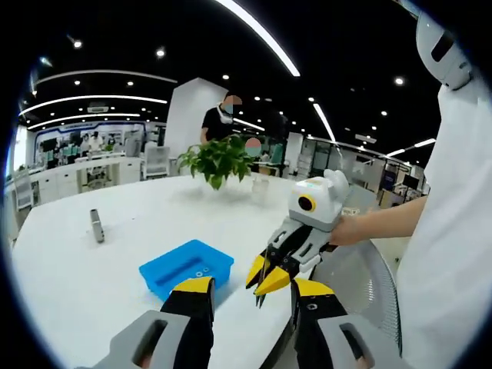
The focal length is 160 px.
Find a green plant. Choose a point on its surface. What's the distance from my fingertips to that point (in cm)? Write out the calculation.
Where the fingertips would meet: at (259, 276), depth ≈ 11.6 cm
Green plant: at (221, 159), depth ≈ 70.6 cm
Ahead = object depth − fingertip depth = 70.6 − 11.6 = 59.0 cm
Right of the fingertips ≈ -15.8 cm
Down from the fingertips ≈ -24.3 cm
Total distance = √(ahead² + right² + down²) = √(59.0² + (-15.8)² + (-24.3)²) = 65.7 cm
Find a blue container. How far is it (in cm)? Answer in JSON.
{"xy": [194, 260], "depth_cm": 35.5}
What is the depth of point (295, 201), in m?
0.22
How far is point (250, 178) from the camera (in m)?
1.52
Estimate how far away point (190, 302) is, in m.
0.07
